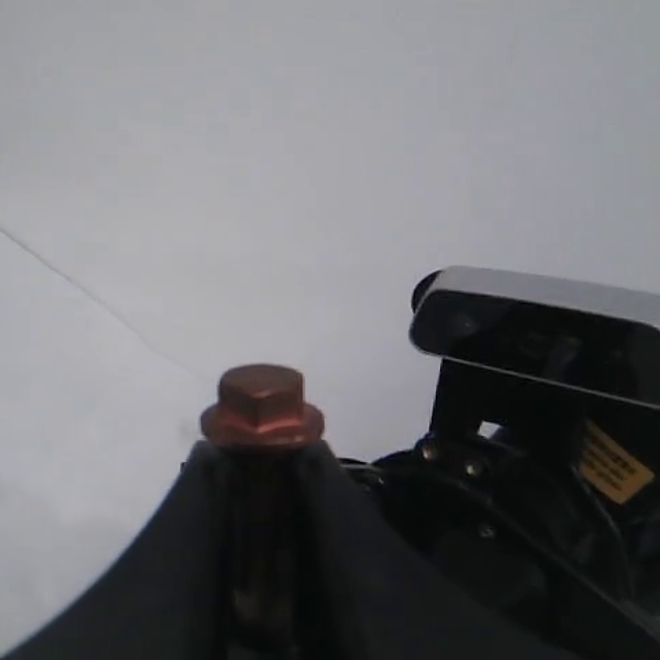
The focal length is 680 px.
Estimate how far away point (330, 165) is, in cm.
62.7
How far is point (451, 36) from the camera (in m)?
0.569
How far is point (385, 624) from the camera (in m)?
0.065
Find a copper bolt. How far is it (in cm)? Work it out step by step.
Location: (260, 413)
Endpoints: (211, 407), (315, 407)
Span in pixels = 315 - 211 = 104 px
Actual span: about 1.8 cm
Depth = focal length * actual span / span in pixels = 680 * 1.8 / 104 = 11.8 cm
